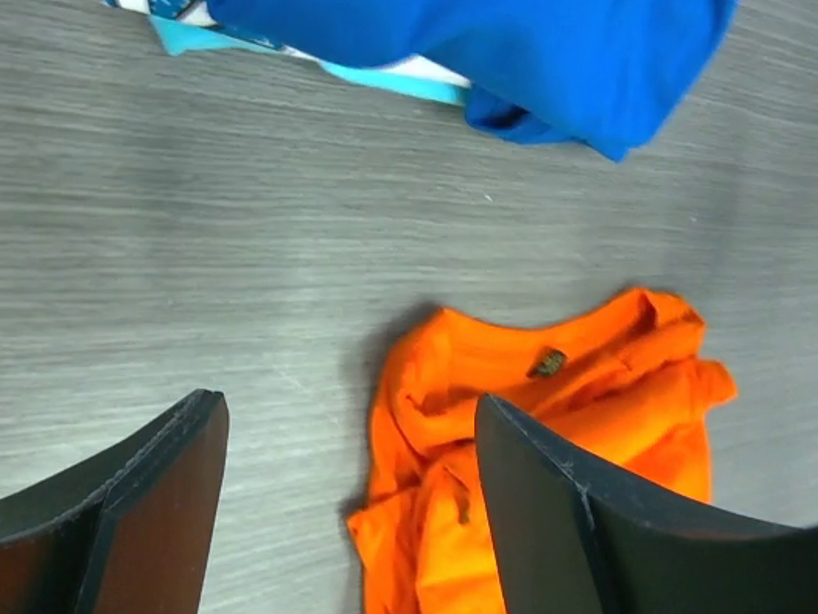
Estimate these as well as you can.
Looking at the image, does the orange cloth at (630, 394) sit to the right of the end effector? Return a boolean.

true

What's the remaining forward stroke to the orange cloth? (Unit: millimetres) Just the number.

89

